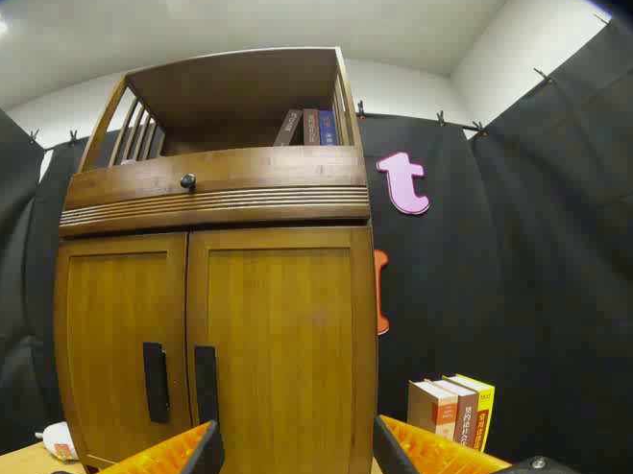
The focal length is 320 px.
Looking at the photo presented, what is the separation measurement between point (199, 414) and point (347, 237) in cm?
37.6

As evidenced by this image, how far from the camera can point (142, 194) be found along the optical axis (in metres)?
0.472

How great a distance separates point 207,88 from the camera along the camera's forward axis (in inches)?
30.32

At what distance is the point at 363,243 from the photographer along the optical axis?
463mm

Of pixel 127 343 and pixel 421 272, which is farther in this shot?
pixel 421 272

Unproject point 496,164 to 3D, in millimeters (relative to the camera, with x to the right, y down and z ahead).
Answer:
(771, -380, 1130)

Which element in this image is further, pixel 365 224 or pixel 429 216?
pixel 429 216

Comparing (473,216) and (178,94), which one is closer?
(178,94)

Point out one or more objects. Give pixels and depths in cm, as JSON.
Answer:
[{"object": "brown wooden shoe cabinet", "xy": [216, 310], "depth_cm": 43.0}]

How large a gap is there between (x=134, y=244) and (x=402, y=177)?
965mm

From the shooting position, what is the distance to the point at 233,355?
409mm

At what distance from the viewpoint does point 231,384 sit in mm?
394

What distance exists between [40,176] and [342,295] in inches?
59.30

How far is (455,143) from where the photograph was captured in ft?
4.002

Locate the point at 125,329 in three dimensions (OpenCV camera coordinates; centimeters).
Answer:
(-31.4, 16.3, 41.0)

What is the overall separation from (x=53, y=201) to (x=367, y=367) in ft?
4.549

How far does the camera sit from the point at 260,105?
0.876m

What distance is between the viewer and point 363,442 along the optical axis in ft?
1.192
